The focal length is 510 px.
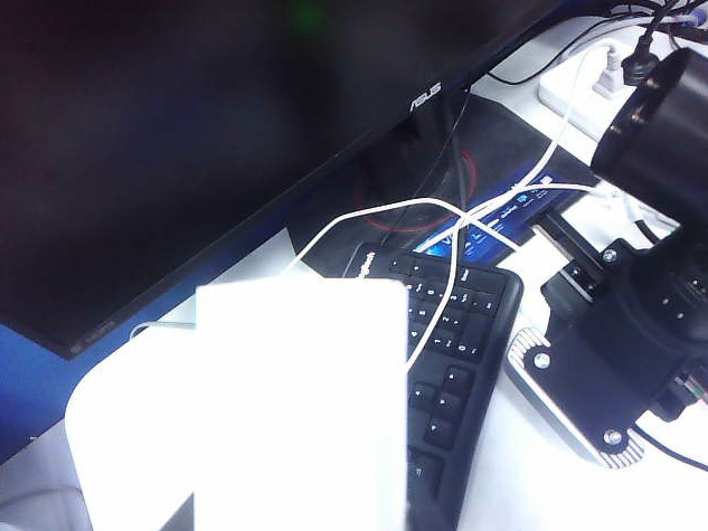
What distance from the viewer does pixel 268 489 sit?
0.312 ft

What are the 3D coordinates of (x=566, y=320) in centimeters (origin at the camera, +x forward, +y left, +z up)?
(30.1, -12.7, -3.3)

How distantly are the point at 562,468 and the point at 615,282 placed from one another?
0.14m

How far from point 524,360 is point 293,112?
0.20 metres

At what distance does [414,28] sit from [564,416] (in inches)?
9.90

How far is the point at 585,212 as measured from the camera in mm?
433

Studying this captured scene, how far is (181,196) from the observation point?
0.31 m

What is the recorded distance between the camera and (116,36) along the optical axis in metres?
0.24

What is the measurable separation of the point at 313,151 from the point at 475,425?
21.6cm

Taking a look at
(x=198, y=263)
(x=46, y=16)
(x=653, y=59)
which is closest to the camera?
(x=46, y=16)

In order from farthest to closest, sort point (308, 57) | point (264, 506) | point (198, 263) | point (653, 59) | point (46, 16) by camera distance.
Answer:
point (653, 59) > point (198, 263) > point (308, 57) > point (46, 16) > point (264, 506)

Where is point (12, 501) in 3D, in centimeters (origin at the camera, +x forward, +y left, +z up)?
(48.4, 32.2, -22.3)

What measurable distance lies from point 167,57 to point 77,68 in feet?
0.14

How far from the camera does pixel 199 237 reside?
344 mm

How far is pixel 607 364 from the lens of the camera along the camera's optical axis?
0.25 m

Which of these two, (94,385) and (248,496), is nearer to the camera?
(248,496)

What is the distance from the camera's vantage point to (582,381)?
245 millimetres

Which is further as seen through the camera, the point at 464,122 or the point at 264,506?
the point at 464,122

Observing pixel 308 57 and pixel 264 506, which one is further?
pixel 308 57

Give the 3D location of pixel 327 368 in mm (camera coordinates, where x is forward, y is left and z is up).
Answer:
(98, 5, -20)

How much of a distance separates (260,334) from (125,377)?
1.458 ft

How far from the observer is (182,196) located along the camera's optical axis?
1.033 ft

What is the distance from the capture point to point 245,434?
0.10 m
